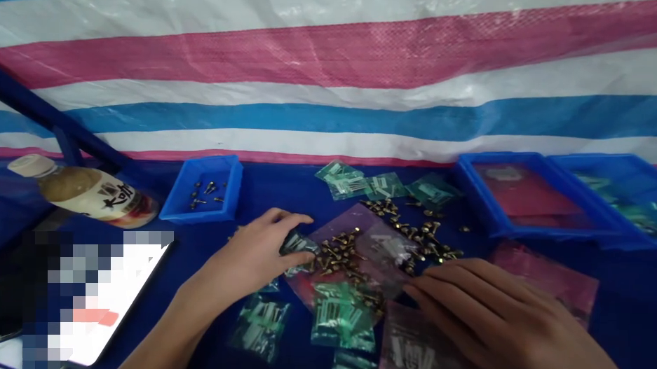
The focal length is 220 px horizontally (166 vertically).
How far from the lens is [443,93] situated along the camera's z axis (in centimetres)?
25.0

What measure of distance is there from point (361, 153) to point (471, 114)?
0.16m

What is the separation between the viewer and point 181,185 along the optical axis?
1.077 ft

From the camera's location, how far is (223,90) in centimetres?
27.3

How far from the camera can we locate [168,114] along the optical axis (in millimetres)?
339

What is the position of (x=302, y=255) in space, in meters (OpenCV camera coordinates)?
(-0.034, 0.113, 0.281)

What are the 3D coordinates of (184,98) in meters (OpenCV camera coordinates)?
(-0.227, -0.180, 0.299)

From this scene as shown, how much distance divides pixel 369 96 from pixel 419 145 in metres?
0.15

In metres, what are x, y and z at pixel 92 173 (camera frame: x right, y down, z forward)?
(-0.299, -0.016, 0.237)

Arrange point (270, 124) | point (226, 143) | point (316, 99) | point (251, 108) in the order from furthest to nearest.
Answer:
point (226, 143) → point (270, 124) → point (251, 108) → point (316, 99)

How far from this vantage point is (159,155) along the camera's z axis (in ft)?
1.37

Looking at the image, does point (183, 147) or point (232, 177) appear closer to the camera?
point (232, 177)

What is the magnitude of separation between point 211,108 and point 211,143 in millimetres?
101

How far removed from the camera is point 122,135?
0.38 metres

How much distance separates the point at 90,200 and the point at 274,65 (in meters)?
0.31

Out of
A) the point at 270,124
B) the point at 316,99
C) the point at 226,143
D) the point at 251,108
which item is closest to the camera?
the point at 316,99

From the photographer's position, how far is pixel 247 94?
10.97 inches

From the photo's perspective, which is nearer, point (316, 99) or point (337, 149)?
point (316, 99)

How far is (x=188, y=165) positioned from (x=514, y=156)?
20.03 inches

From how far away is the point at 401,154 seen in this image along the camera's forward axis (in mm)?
390

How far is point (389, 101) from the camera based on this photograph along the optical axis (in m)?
0.26

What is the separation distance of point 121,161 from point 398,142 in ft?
1.87

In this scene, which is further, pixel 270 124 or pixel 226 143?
pixel 226 143
